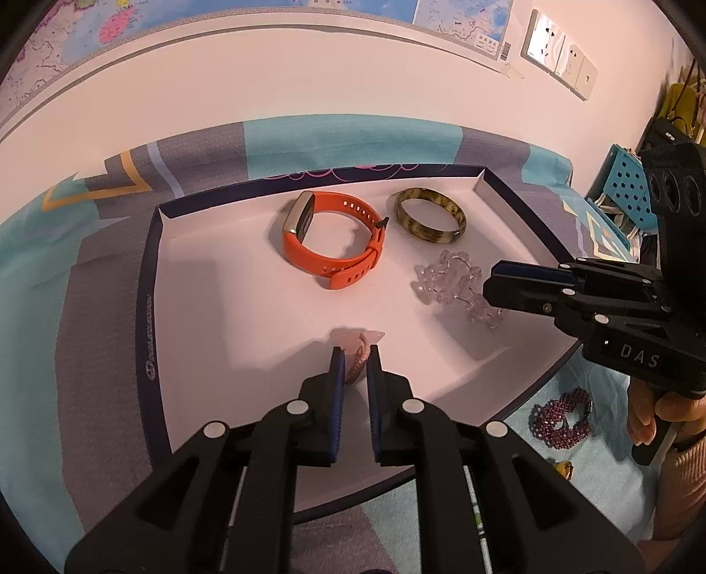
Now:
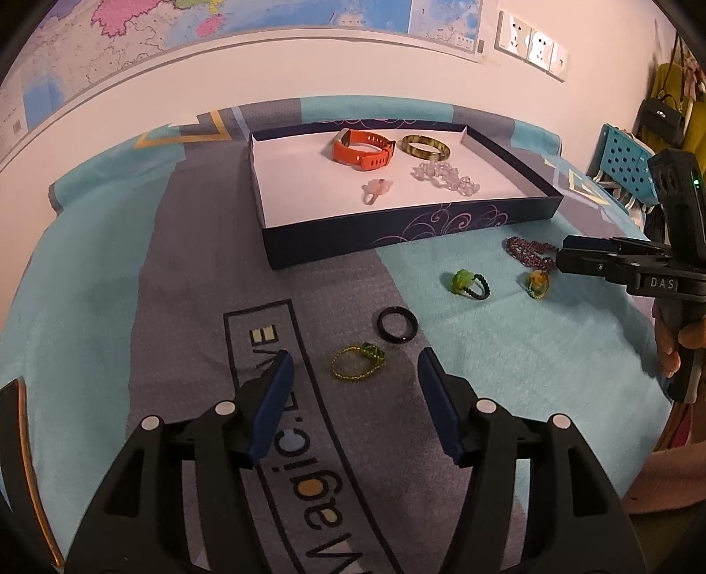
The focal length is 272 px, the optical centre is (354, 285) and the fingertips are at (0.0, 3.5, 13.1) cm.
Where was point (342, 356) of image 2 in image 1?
out of view
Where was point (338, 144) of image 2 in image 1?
[291, 237]
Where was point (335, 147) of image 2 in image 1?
[286, 241]
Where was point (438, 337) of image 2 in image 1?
out of view
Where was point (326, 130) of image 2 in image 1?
[276, 190]
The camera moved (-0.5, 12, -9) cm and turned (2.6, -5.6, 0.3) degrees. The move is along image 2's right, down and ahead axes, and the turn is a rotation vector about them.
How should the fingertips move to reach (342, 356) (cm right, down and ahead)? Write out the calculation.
In image 1: out of view, so can't triangulate
Depth by eye ≈ 13.1 cm
Right of the camera = (x − centre x) × depth ÷ focal length = (342 − 354) × 13.1 ÷ 272 = -0.6 cm
Down from the camera = (y − centre y) × depth ÷ focal length = (356 − 285) × 13.1 ÷ 272 = 3.4 cm
Offset = (right, down, depth) − fingertips = (-0.6, 3.4, 13.1) − (0.0, 3.5, 13.1) = (-0.6, -0.1, 0.0) cm
Between the fingers? yes
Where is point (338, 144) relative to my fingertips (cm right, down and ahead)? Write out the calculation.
In image 1: (291, 237)
Lens distortion: too large to triangulate
Depth by eye ≈ 24.1 cm
Right of the camera ≈ -1.6 cm
Down from the camera ≈ -13.8 cm
Offset = (right, down, depth) − fingertips = (-1.6, -13.8, 24.1) − (0.0, 3.5, 13.1) = (-1.6, -17.3, 11.0) cm
Between the fingers? no
